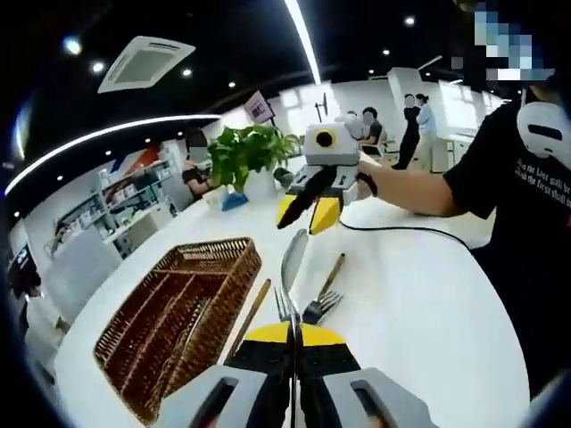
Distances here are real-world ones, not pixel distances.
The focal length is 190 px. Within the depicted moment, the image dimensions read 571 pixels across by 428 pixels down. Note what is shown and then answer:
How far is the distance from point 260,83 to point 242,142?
13.552 ft

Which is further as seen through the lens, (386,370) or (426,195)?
(426,195)

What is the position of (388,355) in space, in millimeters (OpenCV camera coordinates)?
(95, 127, 145)

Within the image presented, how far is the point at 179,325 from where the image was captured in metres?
0.223

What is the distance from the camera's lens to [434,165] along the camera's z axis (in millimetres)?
2418

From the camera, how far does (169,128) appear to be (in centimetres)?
373.1

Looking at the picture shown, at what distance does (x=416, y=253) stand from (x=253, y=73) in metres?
4.326

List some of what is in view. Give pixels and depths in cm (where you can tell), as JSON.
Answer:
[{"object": "white table", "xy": [427, 294], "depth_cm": 18.9}, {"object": "upright knife", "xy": [292, 268]}, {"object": "wicker tray", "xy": [169, 321], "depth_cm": 21.0}]

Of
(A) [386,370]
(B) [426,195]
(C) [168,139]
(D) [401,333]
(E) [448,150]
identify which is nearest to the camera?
(A) [386,370]

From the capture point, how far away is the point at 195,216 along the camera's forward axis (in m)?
0.826

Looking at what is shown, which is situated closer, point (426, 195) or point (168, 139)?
point (426, 195)

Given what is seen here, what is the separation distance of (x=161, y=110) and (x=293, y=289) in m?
4.422

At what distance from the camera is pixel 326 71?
128.83 inches

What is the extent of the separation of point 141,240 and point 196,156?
2.048m

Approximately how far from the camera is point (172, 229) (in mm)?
754

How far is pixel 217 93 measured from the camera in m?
3.129

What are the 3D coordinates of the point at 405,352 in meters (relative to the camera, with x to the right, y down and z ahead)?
(0.113, 0.124, 0.139)

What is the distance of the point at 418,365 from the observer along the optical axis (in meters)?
0.120
